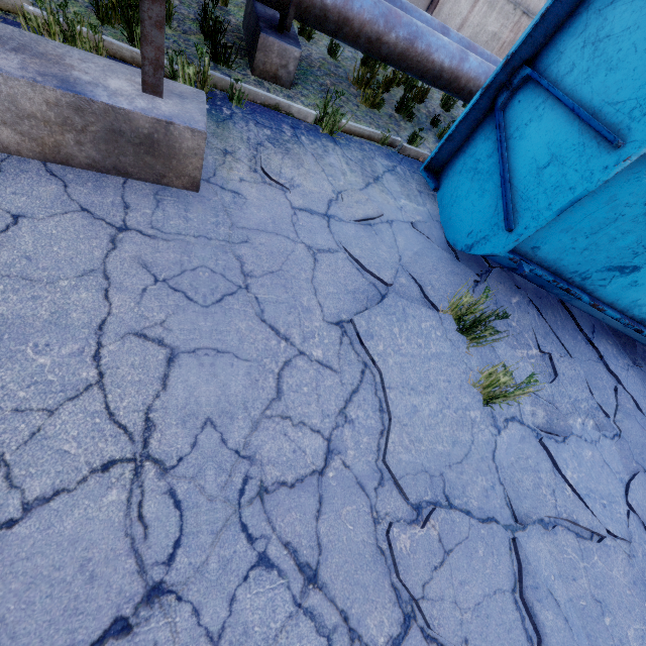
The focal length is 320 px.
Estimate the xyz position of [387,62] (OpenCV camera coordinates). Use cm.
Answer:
(95, -385, 477)

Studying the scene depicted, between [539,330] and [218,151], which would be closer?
[218,151]

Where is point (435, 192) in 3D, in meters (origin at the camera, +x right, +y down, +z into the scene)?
(1.74, -2.02, 4.99)

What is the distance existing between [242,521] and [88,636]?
73 centimetres

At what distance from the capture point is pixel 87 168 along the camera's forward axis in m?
2.54

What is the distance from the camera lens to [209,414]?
201 centimetres

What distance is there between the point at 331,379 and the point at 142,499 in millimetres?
1386

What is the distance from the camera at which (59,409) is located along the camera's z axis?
1719 millimetres

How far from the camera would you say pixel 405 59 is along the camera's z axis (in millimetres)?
4688

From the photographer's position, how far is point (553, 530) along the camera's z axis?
261 centimetres

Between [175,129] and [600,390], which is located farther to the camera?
[600,390]

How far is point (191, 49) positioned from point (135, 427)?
479 cm

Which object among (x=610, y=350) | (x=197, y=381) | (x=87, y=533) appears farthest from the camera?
(x=610, y=350)

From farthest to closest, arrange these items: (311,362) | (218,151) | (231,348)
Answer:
(218,151)
(311,362)
(231,348)

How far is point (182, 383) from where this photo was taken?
2041 mm

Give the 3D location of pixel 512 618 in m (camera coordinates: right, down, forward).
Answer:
(1.24, 1.94, 2.12)

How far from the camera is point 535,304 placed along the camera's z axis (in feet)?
14.4

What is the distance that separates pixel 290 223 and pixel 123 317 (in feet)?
5.82

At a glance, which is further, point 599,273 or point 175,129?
point 599,273

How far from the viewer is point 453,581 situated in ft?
6.75

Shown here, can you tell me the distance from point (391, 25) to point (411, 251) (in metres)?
3.18

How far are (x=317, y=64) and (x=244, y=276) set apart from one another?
5.19 metres

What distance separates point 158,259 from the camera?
2422mm
